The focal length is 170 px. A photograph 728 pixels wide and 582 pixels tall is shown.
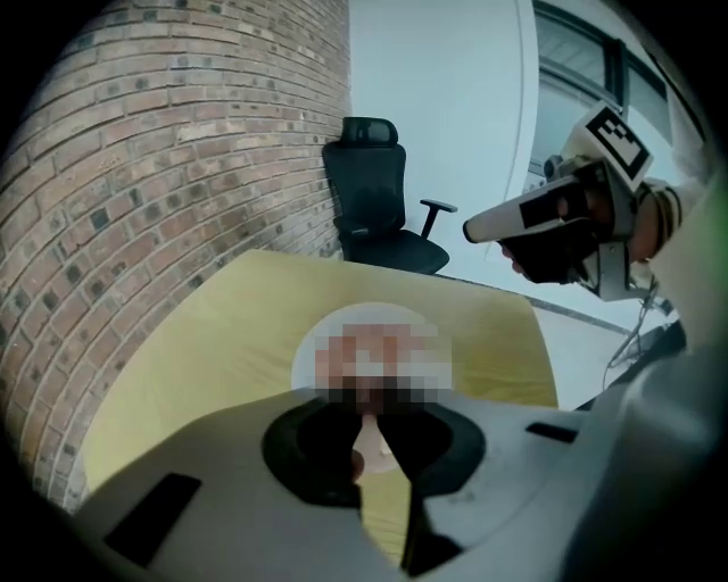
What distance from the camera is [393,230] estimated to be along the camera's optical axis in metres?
1.10

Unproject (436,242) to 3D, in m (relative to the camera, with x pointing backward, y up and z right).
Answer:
(-1.260, 0.386, 0.542)

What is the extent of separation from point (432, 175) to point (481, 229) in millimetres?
1170

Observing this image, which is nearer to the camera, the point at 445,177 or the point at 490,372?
the point at 490,372

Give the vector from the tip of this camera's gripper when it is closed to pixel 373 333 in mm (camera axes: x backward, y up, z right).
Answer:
(-75, 8, -1)

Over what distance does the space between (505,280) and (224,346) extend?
175.9cm

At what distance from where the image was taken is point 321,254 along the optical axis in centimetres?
101.6

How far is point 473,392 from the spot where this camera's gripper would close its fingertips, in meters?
0.11

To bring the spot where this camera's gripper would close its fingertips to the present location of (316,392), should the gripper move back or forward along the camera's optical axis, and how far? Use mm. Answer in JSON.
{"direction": "back", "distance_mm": 27}

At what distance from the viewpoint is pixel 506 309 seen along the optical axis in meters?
0.21

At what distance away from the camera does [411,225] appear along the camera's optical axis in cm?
123.1

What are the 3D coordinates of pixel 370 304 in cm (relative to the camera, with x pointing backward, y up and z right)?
(-21.3, -1.5, 0.4)

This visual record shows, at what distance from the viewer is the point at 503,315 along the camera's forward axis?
0.658ft

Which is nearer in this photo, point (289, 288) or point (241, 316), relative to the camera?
point (241, 316)

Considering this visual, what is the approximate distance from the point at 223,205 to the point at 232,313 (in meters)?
0.44

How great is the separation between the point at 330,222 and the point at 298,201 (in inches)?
12.12

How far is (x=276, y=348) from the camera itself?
182 millimetres

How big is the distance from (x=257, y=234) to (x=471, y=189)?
49.53 inches

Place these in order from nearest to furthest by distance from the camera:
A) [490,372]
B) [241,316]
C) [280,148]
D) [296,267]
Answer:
[490,372]
[241,316]
[296,267]
[280,148]

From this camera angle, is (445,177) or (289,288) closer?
(289,288)

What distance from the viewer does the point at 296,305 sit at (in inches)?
9.18

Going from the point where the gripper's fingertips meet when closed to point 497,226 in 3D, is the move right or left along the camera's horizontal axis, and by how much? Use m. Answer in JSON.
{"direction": "right", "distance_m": 0.093}

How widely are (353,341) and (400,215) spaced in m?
1.09

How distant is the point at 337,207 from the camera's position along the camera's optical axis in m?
1.04

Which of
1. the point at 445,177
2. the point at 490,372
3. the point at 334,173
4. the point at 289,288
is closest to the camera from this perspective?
the point at 490,372

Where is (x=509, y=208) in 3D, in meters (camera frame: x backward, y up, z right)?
(-0.098, 0.062, 0.105)

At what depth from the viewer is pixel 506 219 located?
0.10m
